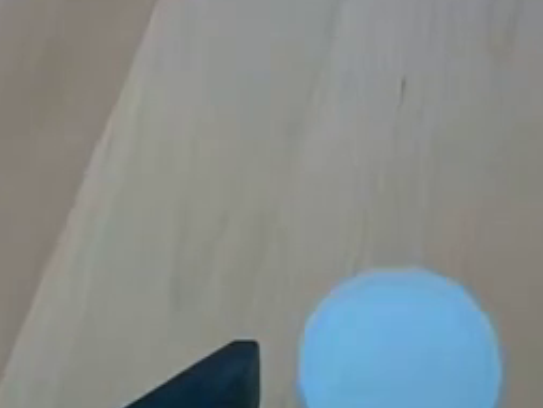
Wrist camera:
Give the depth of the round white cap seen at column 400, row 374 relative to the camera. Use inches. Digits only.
3.2
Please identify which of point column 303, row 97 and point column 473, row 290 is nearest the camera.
point column 473, row 290
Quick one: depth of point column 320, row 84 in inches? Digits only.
7.0
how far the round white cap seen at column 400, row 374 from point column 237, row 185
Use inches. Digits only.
3.6
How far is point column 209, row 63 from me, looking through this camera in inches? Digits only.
7.2
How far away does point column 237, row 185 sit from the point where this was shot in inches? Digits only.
6.6
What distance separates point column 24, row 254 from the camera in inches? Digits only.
6.5
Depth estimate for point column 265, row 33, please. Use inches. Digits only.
7.3
